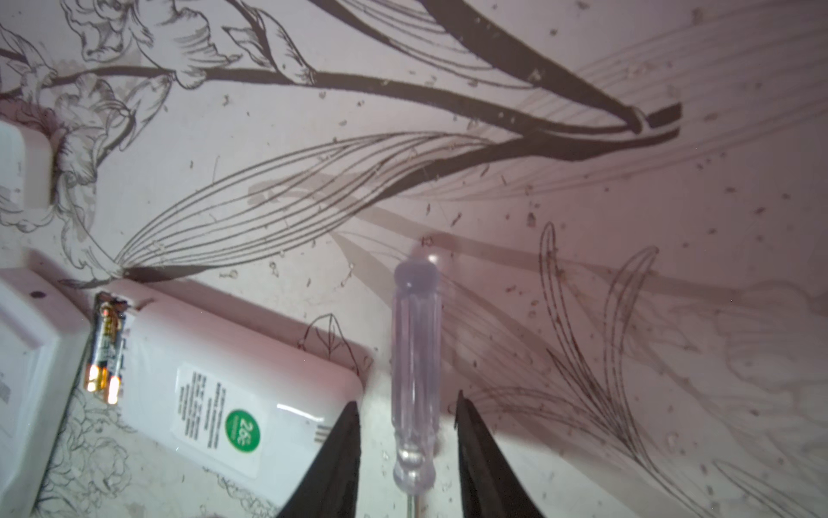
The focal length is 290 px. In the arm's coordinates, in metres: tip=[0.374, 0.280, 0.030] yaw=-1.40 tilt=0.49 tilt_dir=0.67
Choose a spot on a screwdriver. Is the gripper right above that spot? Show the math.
Screwdriver: at (418, 308)
Going straight down, the gripper lands at: (410, 401)
Offset right in the picture ≈ 0.002 m
Offset up in the picture ≈ 0.032 m
Picture right, in the arm's axes = (cos(yaw), sin(yaw)) = (cos(-1.40), sin(-1.40)) = (0.170, -0.985)
Picture up, in the arm's axes = (-sin(yaw), cos(yaw)) = (0.985, 0.170)
Move = offset right × picture right + offset up × picture up = 0.002 × (0.170, -0.985) + 0.032 × (0.985, 0.170) = (0.032, 0.003) m
New position = tip + move = (0.374, 0.280) + (0.032, 0.003) = (0.406, 0.283) m
Length of the move = √(0.032² + 0.003²) = 0.032 m
Lined up (within 0.02 m)? 0.032 ≥ 0.02, so no
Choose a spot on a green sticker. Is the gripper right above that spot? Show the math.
Green sticker: at (239, 425)
Going straight down, the gripper lands at: (410, 401)
Offset right in the picture ≈ -0.064 m
Offset up in the picture ≈ -0.010 m
Picture right, in the arm's axes = (cos(yaw), sin(yaw)) = (cos(-1.40), sin(-1.40)) = (0.170, -0.985)
Picture up, in the arm's axes = (-sin(yaw), cos(yaw)) = (0.985, 0.170)
Move = offset right × picture right + offset up × picture up = -0.064 × (0.170, -0.985) + (-0.010) × (0.985, 0.170) = (-0.021, 0.061) m
New position = tip + move = (0.374, 0.280) + (-0.021, 0.061) = (0.353, 0.341) m
Length of the move = √((-0.021)² + 0.061²) = 0.065 m
Lined up (within 0.02 m)? 0.065 ≥ 0.02, so no
